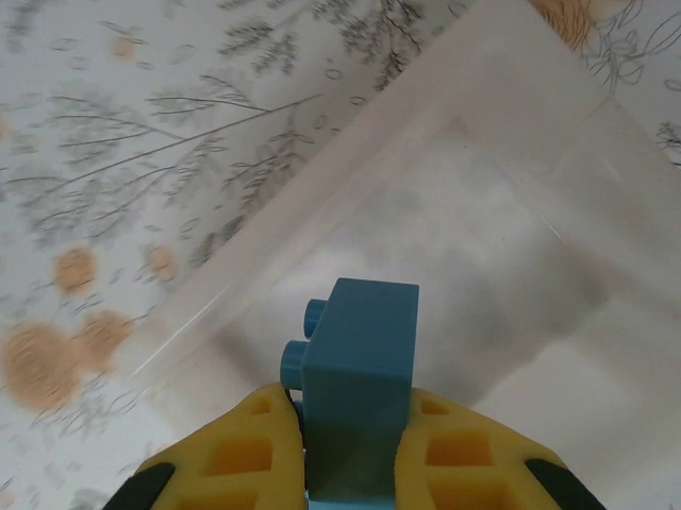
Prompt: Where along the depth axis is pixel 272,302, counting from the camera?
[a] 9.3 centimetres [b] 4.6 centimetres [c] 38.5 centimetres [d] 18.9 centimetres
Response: [d] 18.9 centimetres

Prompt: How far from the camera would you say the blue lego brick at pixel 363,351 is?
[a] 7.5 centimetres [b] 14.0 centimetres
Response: [a] 7.5 centimetres

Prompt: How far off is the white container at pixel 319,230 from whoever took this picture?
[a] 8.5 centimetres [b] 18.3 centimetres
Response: [b] 18.3 centimetres

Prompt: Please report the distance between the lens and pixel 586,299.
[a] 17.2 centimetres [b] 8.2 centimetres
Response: [a] 17.2 centimetres

